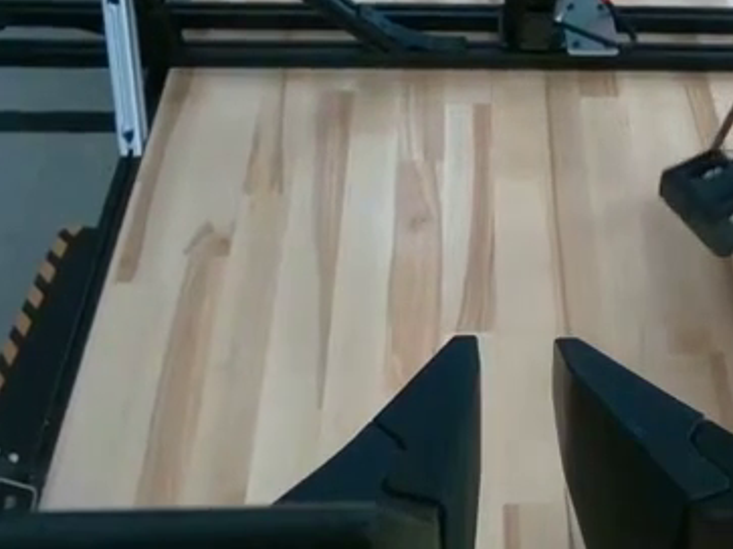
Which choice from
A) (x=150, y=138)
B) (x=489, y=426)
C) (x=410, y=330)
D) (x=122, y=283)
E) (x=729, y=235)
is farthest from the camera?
(x=150, y=138)

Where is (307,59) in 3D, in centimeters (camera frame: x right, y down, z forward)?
(-5.6, -21.3, 66.0)

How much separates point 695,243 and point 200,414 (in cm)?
42.0

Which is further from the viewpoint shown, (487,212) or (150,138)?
(150,138)

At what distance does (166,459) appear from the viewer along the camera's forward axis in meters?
0.496

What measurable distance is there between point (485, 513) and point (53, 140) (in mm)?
1729

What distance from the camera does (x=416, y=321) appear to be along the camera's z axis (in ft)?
1.716

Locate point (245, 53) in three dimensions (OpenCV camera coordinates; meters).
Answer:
(-0.117, -0.219, 0.667)

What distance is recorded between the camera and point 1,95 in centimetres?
193.8

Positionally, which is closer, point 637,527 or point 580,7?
point 637,527

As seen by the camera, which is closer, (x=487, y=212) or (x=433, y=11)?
(x=487, y=212)

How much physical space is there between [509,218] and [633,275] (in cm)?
11.5

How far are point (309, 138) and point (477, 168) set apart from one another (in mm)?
159

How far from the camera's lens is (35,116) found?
1887mm

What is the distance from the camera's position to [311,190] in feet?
1.951

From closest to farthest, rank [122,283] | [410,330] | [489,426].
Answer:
[489,426] < [410,330] < [122,283]

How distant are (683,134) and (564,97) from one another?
119 millimetres

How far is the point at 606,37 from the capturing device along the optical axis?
0.597 m

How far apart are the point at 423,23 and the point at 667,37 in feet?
0.830

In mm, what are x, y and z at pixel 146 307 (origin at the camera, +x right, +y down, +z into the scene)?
(-172, 26, 557)

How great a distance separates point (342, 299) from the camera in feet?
1.771

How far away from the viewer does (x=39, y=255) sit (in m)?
1.669

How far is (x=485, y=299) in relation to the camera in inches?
20.65
